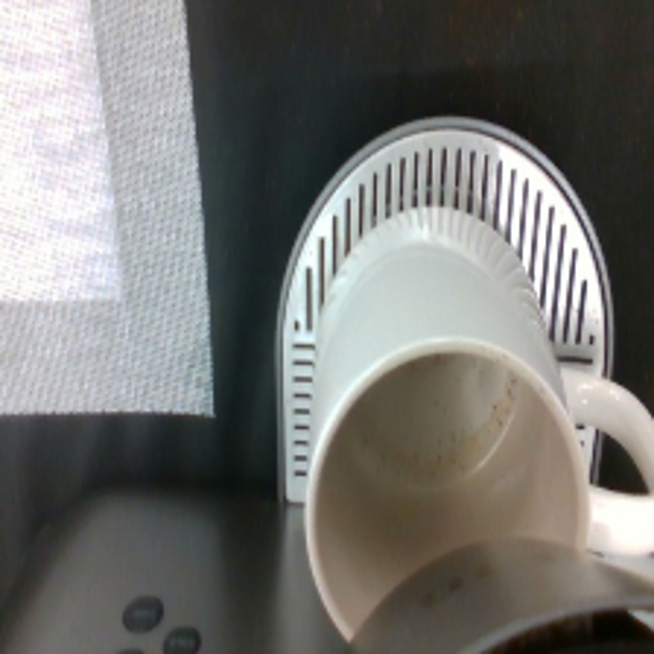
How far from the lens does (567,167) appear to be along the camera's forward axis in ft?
1.04

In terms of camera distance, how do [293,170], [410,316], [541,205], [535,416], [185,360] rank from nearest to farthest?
[410,316] → [535,416] → [541,205] → [293,170] → [185,360]

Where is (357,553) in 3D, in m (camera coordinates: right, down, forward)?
(0.008, 0.059, 0.282)

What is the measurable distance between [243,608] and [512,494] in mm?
117

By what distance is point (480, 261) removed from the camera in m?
0.28

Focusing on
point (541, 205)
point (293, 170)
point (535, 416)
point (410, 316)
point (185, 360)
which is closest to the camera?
point (410, 316)

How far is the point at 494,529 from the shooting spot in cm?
29.7

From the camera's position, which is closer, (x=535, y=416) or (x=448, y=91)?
(x=535, y=416)

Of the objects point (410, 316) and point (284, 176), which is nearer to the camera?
point (410, 316)

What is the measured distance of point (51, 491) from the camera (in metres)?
0.38

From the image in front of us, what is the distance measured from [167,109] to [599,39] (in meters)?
0.19

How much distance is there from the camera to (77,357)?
36.0cm

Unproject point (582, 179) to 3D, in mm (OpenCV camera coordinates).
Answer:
(108, -44, 319)

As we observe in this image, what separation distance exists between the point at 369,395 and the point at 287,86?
0.10 meters

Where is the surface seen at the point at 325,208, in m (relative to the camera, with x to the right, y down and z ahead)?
(-0.005, -0.034, 0.308)

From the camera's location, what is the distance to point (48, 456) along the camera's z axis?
37.5 cm

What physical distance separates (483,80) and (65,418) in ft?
0.77

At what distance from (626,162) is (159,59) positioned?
20.7 centimetres

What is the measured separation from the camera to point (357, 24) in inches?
12.12

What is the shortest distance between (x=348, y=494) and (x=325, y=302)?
2.24 inches

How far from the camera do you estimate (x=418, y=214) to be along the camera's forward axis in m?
0.29

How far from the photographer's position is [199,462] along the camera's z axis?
36.7 cm

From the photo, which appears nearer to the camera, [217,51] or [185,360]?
[217,51]
